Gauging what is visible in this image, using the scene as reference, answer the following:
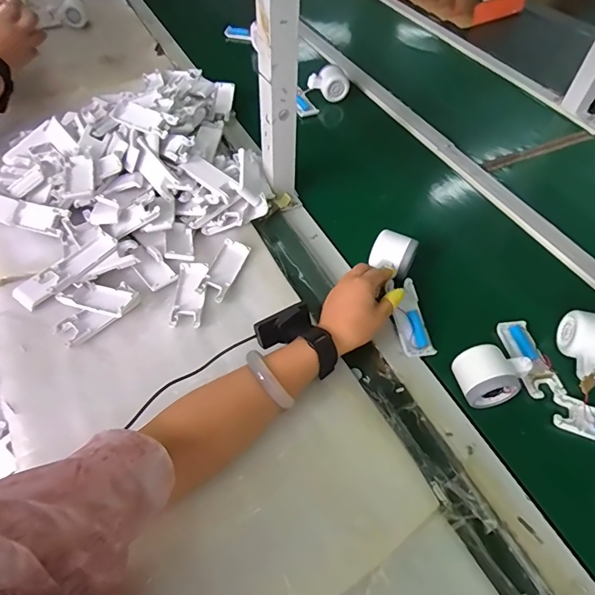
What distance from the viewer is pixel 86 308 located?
0.54 metres

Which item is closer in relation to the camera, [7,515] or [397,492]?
[7,515]

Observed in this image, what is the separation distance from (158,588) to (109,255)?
37.7cm

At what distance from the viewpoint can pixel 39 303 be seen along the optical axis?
0.54 meters

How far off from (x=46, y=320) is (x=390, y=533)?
18.15 inches

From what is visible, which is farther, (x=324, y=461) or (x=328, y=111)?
(x=328, y=111)

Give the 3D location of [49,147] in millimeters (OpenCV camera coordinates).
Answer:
(-390, -236, 675)

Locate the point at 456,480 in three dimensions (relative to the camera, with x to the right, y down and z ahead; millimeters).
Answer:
(163, 189, 441)

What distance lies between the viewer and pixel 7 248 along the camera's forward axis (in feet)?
1.98

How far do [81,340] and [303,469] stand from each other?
0.30m

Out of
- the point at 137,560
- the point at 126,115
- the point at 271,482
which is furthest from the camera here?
the point at 126,115

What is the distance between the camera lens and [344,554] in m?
0.40

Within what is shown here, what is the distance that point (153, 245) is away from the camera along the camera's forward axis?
23.46 inches

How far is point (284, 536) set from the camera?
39.8cm

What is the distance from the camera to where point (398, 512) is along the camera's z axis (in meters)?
0.42

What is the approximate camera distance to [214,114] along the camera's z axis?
799 millimetres

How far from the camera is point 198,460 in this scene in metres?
0.40

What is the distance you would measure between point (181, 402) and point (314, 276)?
263mm

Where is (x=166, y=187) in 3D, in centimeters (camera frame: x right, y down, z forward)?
(-18.8, -15.8, 61.4)

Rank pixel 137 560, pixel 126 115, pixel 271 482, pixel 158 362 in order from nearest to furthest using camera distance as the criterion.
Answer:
pixel 137 560 < pixel 271 482 < pixel 158 362 < pixel 126 115

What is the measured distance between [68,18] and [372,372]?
110.3 centimetres

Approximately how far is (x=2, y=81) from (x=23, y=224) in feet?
1.01

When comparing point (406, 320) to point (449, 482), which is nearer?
point (449, 482)
